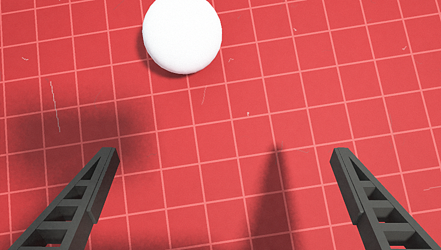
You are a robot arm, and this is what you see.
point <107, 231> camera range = 7 inches
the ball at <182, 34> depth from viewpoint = 6 inches
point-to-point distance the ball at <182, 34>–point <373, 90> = 5 inches
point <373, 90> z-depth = 7 inches
